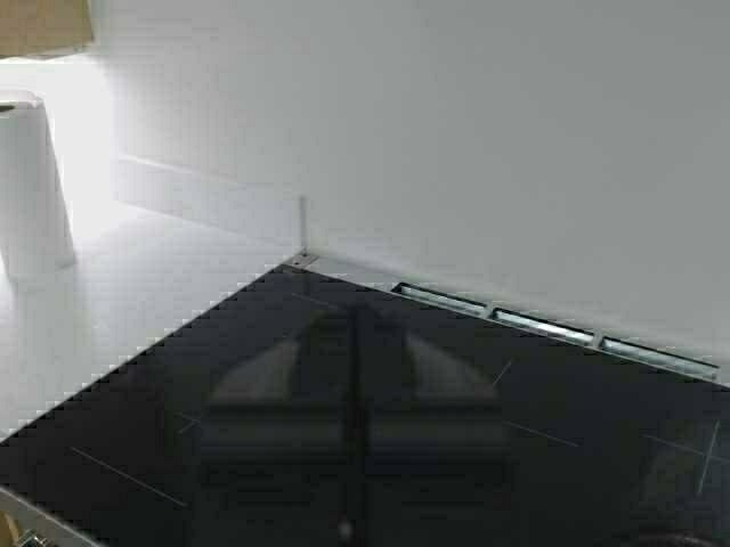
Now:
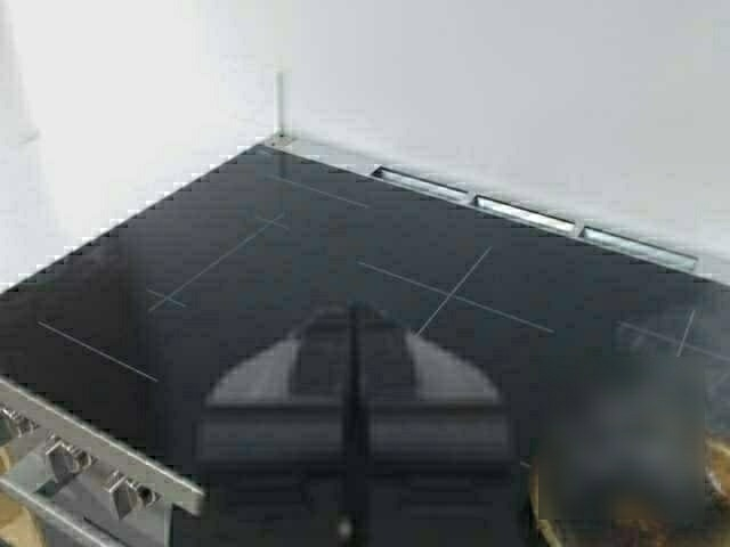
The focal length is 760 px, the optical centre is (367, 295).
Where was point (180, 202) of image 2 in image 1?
[208, 324]
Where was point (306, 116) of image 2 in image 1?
[327, 237]
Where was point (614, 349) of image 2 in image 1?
[639, 462]
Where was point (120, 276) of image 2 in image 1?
[151, 400]
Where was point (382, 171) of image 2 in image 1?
[402, 287]
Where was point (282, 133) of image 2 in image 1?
[305, 253]
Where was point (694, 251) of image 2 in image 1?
[713, 360]
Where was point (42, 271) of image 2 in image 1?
[76, 398]
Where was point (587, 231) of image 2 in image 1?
[606, 342]
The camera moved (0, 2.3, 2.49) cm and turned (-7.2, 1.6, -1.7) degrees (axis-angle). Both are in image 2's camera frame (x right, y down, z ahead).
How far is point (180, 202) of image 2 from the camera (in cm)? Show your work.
Same point in image 1: (208, 324)
Lens distortion: small
With the camera's turn undone = (208, 324) rotated by (7.2, -1.6, 1.7) degrees = (186, 223)
Shift in y = 223 - 202 = 21 px
Pixels from centre = 223 - 295 = -72 px
Depth = (focal length * move down - pixels from centre * move ahead) / shift = (760 * 2.3 - (-72) * 2.49) / 21 = (1748 - (-179.28)) / 21 = 1927.28 / 21 = 91.8 cm
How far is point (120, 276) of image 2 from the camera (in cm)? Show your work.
Same point in image 1: (151, 400)
Lens distortion: small
With the camera's turn undone = (151, 400) rotated by (7.2, -1.6, 1.7) degrees = (128, 298)
Shift in y = 298 - 276 = 22 px
Pixels from centre = 298 - 295 = 3 px
Depth = (focal length * move down - pixels from centre * move ahead) / shift = (760 * 2.3 - 3 * 2.49) / 22 = (1748 - 7.47) / 22 = 1740.53 / 22 = 79.1 cm
